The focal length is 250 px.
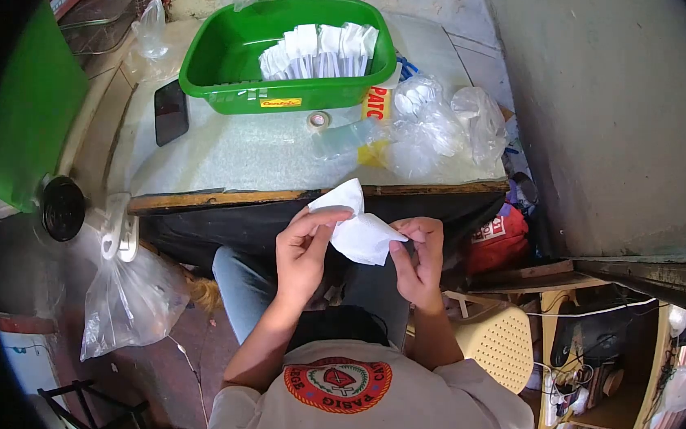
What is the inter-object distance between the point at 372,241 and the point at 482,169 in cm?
33.5

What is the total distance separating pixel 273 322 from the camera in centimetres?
29.1

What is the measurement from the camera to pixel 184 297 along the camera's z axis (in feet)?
2.063

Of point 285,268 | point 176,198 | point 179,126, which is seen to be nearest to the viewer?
point 285,268

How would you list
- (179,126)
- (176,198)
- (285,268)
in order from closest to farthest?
(285,268)
(176,198)
(179,126)

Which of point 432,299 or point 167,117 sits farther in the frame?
point 167,117

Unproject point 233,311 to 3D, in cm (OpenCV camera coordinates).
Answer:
(-28.6, 24.8, 56.4)

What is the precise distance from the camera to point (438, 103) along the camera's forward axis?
457 mm

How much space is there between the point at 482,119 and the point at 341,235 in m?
0.398

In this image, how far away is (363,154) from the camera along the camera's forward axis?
444 millimetres

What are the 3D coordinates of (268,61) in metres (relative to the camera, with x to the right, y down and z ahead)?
(-0.157, -0.307, 0.422)

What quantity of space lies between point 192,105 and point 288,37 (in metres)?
0.252

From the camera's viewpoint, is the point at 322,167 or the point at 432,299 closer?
the point at 432,299

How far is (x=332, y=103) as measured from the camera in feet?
1.483

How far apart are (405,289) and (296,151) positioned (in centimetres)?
30.0

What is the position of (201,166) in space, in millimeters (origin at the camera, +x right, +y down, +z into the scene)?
(-264, -87, 406)

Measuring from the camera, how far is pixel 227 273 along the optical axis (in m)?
0.602

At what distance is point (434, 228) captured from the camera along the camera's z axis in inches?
10.32

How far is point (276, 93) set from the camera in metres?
0.417

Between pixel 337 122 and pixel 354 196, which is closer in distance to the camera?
pixel 354 196

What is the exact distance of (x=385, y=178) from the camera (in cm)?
43.8

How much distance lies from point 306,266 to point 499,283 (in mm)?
1095

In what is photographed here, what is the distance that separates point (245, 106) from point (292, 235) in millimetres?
269
